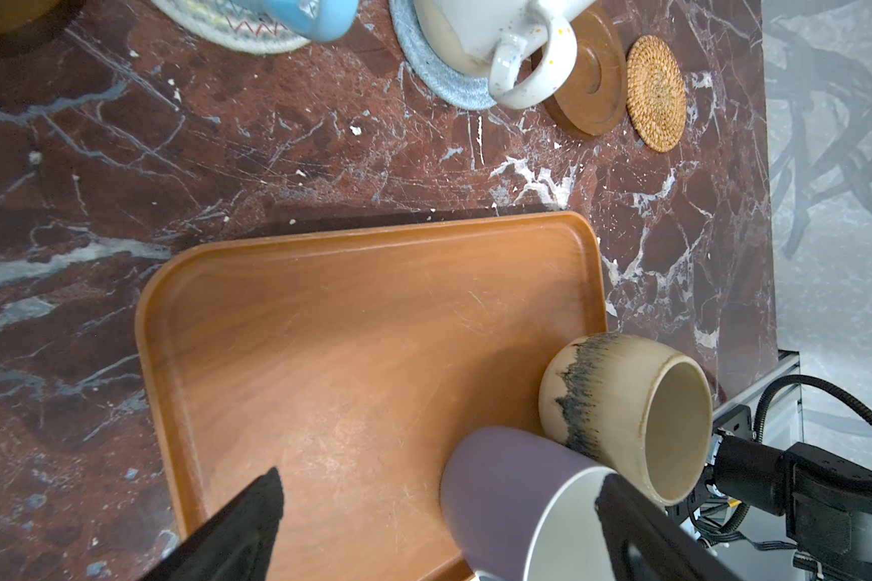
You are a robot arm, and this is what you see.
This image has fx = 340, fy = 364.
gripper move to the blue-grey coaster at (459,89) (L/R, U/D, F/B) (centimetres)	1.7 to the right, 10.4 up, 20.5 forward
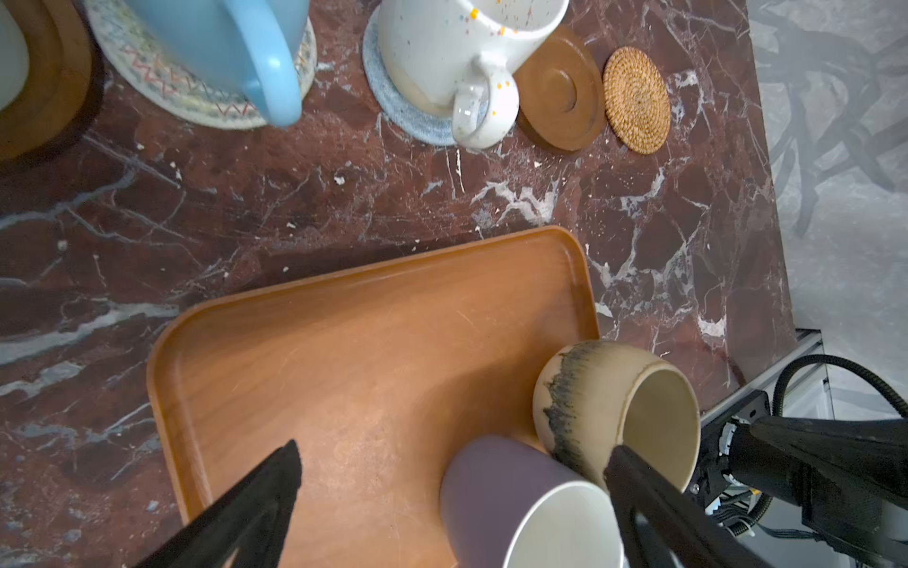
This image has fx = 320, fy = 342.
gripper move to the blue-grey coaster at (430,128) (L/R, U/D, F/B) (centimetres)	1.3 to the left, 7.7 up, 19.8 forward
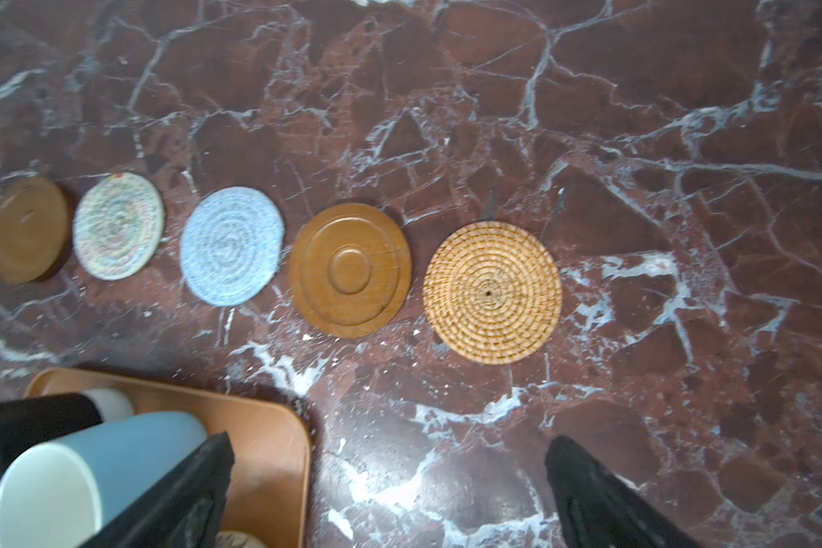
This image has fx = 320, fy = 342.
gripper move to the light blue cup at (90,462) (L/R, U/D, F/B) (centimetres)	17.9 to the left, 10.2 down, 6.5 forward
